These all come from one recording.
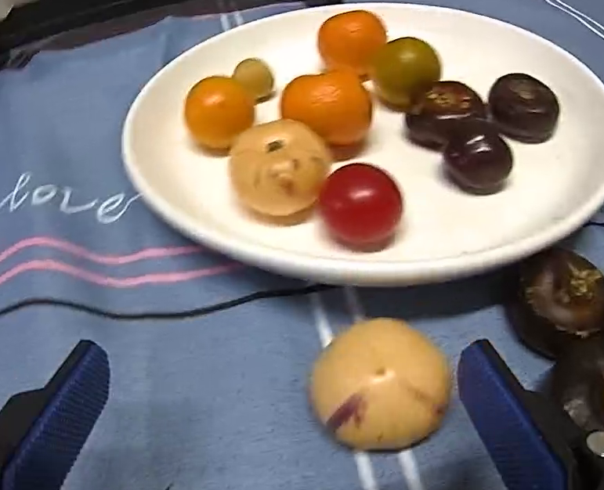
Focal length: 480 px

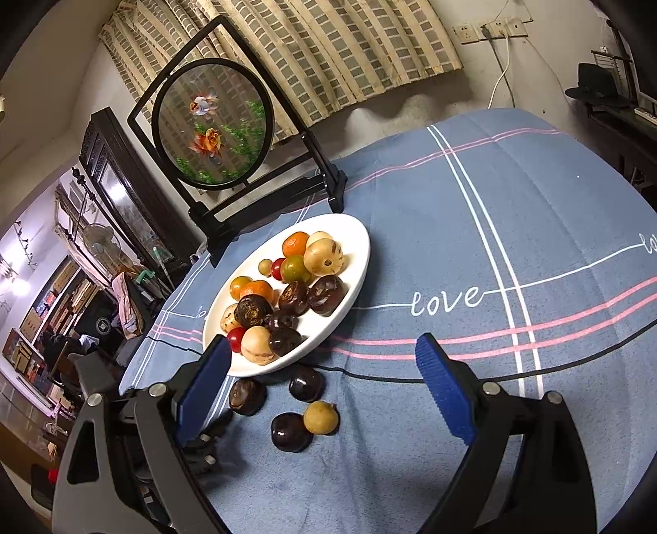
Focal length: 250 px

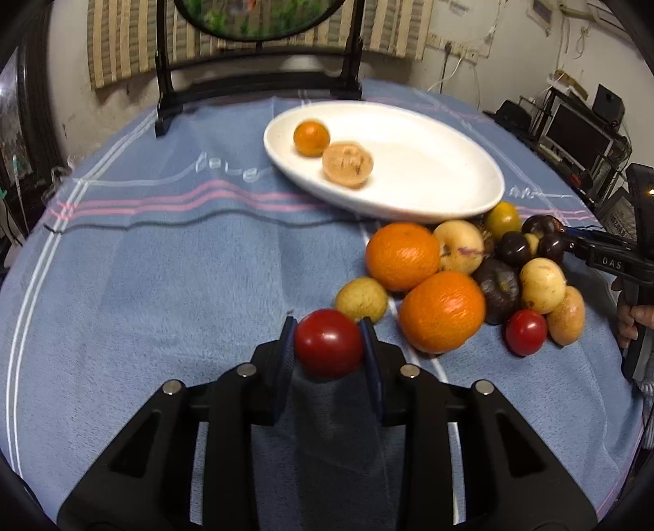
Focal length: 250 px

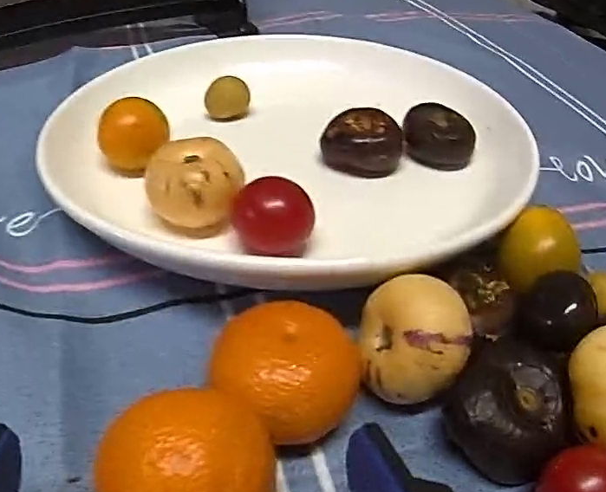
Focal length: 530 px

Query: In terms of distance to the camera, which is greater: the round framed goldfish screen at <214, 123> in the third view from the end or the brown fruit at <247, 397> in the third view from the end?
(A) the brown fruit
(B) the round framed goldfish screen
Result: (B)
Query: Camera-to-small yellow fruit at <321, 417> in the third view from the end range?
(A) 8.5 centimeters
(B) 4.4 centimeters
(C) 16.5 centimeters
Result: (C)
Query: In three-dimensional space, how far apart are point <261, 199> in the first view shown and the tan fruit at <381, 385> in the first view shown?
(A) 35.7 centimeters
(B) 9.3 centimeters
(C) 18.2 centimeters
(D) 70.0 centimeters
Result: (B)
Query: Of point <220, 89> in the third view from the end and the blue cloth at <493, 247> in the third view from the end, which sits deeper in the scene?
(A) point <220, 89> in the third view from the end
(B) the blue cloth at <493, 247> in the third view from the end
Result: (A)
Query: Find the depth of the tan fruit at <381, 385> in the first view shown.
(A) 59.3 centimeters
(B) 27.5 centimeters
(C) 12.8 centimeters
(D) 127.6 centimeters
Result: (C)
